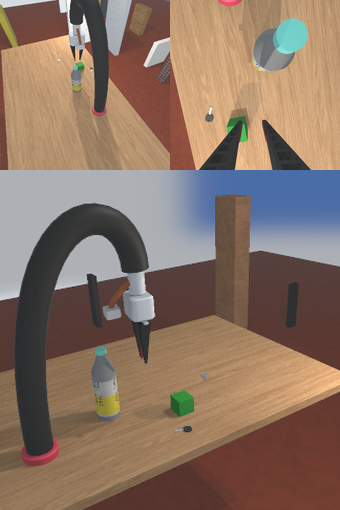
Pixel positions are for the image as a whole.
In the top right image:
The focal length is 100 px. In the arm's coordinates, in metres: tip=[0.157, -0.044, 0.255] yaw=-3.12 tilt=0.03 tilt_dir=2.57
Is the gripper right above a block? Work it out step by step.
Block: pixel (244, 131)
Spot straight below the gripper: (250, 95)
Gap right in the image ≈ -0.020 m
Gap up in the image ≈ -0.085 m
Image right, in the arm's axes = (cos(yaw), sin(yaw)) = (cos(-3.12), sin(-3.12)) = (-1.000, -0.022)
Image up, in the arm's axes = (-sin(yaw), cos(yaw)) = (0.022, -1.000)
Move = gap right × image right + gap up × image up = -0.020 × (-1.000, -0.022) + (-0.085) × (0.022, -1.000) = (0.018, 0.085) m
New position = tip + move = (0.157, -0.044) + (0.018, 0.085) = (0.175, 0.041) m
Length of the move = √(0.018² + 0.085²) = 0.087 m
Lined up (within 0.02 m)? 0.087 ≥ 0.02, so no
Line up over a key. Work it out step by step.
Key: pixel (209, 116)
Spot straight below the gripper: (250, 95)
Gap right in the image ≈ -0.124 m
Gap up in the image ≈ -0.059 m
Image right, in the arm's axes = (cos(yaw), sin(yaw)) = (cos(-3.12), sin(-3.12)) = (-1.000, -0.022)
Image up, in the arm's axes = (-sin(yaw), cos(yaw)) = (0.022, -1.000)
Move = gap right × image right + gap up × image up = -0.124 × (-1.000, -0.022) + (-0.059) × (0.022, -1.000) = (0.123, 0.062) m
New position = tip + move = (0.157, -0.044) + (0.123, 0.062) = (0.280, 0.018) m
Length of the move = √(0.123² + 0.062²) = 0.138 m
Lined up before moving (within 0.02 m)? 0.138 ≥ 0.02, so no
